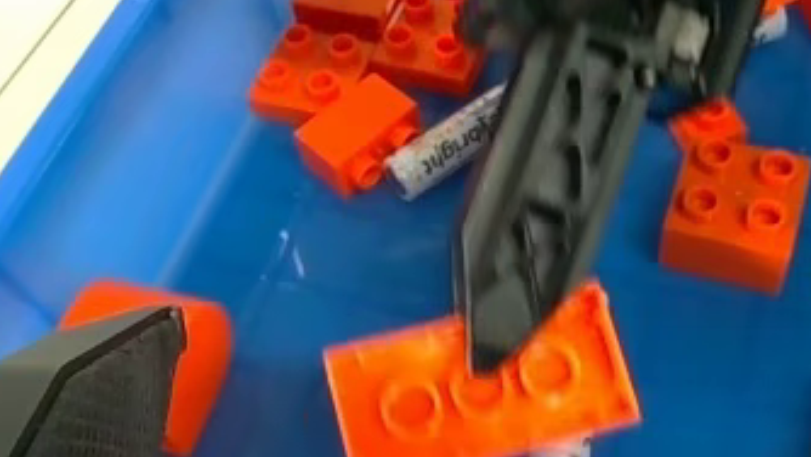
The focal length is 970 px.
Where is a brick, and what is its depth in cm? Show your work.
Location: (479, 385)
Edges: (340, 426), (623, 355)
Span in pixels = √((623 - 340)² + (426 - 355)²) = 292 px
Real span ≈ 5.5 cm
Depth = focal length · real span / span in pixels = 970 · 5.5 / 292 = 18.3 cm
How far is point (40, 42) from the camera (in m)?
0.31
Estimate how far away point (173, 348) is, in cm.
9.7
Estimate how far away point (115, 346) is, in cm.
8.6
